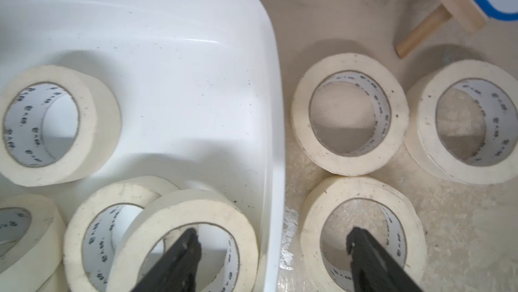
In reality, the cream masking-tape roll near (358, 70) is 4.5 in wide.
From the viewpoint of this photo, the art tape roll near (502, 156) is 8.8 in away.
